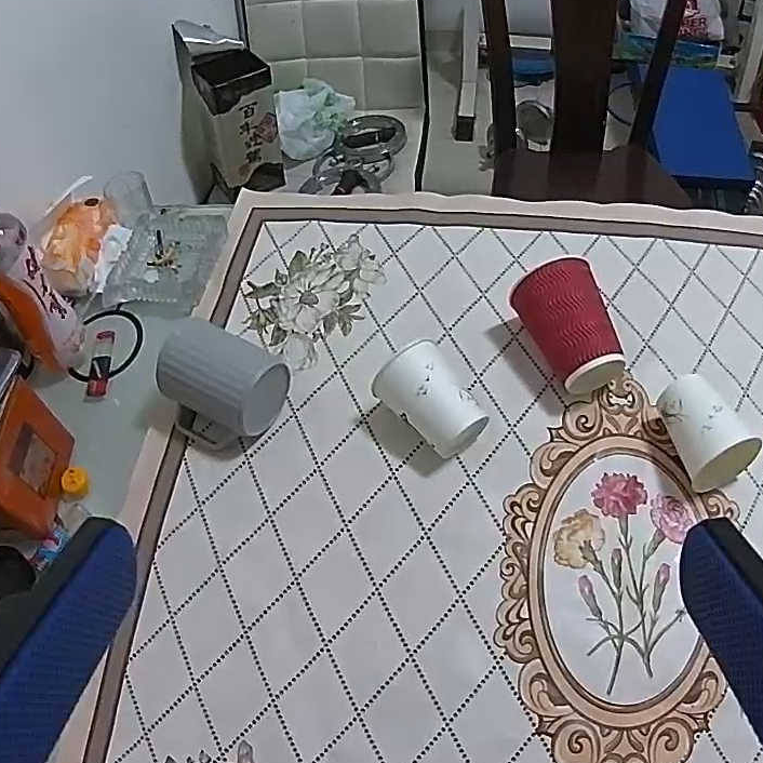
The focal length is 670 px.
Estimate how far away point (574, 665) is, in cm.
46.0
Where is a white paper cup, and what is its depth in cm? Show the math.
Pixel: (419, 387)
Edge pixels: (391, 358), (474, 440)
Span in the image = √((474 - 391)² + (440 - 358)²) = 117 px
True span ≈ 10.0 cm
Distance from the camera = focal length · true span / span in the image = 670 · 10.0 / 117 = 57.3 cm
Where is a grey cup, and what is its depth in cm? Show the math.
Pixel: (215, 372)
Edge pixels: (158, 359), (275, 417)
Span in the image = √((275 - 158)² + (417 - 359)²) = 131 px
True span ≈ 12.0 cm
Distance from the camera = focal length · true span / span in the image = 670 · 12.0 / 131 = 61.4 cm
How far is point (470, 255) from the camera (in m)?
0.74
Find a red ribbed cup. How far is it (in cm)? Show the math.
Pixel: (558, 299)
Edge pixels: (539, 267), (607, 382)
Span in the image = √((607 - 539)² + (382 - 267)²) = 134 px
True span ≈ 12.3 cm
Distance from the camera = focal length · true span / span in the image = 670 · 12.3 / 134 = 61.5 cm
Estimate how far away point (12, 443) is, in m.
0.51
